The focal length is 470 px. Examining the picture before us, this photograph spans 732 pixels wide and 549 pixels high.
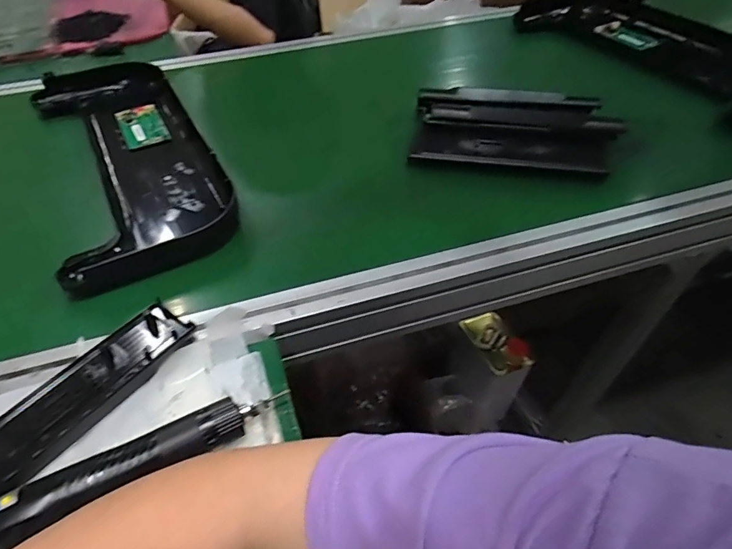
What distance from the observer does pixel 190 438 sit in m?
0.339

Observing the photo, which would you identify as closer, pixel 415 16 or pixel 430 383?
pixel 430 383

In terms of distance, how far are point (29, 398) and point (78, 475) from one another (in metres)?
0.123

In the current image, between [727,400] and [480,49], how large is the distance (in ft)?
3.536

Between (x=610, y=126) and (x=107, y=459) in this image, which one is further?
(x=610, y=126)

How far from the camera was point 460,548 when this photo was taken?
0.200 metres

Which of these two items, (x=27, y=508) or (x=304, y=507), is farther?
(x=27, y=508)

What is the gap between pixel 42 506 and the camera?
30.2 cm

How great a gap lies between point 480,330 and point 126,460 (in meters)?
0.927

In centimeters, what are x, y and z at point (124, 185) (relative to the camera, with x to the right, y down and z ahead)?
(-31.8, -11.6, 59.7)

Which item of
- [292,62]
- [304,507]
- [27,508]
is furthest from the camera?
[292,62]

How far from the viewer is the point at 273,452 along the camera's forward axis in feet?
0.947

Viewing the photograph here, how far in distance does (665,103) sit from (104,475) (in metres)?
1.000

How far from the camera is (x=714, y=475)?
17.2 cm

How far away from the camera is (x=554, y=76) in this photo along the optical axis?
3.478 feet

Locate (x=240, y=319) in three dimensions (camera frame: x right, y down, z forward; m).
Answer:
(-0.123, 0.044, 0.451)

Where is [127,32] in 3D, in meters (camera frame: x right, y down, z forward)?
(-0.508, -0.513, 0.967)

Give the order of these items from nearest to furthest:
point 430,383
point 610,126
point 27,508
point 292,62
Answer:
point 27,508
point 610,126
point 292,62
point 430,383

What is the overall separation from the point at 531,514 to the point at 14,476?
0.364 m

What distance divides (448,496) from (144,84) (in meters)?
0.820

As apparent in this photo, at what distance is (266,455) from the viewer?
11.38 inches

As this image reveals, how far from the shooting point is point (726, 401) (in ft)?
4.188

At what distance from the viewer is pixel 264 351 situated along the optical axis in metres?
0.434
